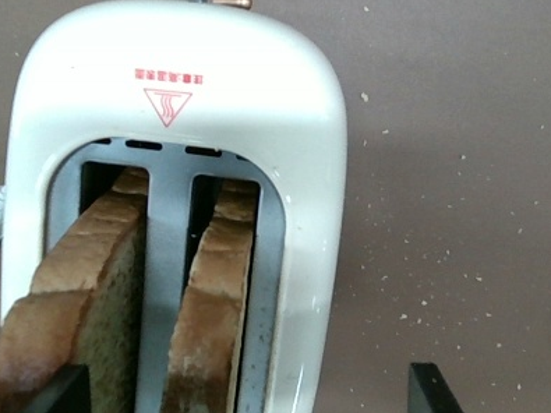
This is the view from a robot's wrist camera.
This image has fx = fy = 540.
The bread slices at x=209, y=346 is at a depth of 14.8 cm.
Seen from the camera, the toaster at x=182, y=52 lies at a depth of 18.4 cm.
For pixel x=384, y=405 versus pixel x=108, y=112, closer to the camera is pixel x=108, y=112.
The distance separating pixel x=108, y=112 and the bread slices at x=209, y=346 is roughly 9.1 cm.
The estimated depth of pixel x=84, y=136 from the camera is 19.1 cm.
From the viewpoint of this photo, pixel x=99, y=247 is 18.0 cm away.
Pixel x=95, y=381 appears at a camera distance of 17.3 cm.
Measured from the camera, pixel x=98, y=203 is 20.6 cm away.
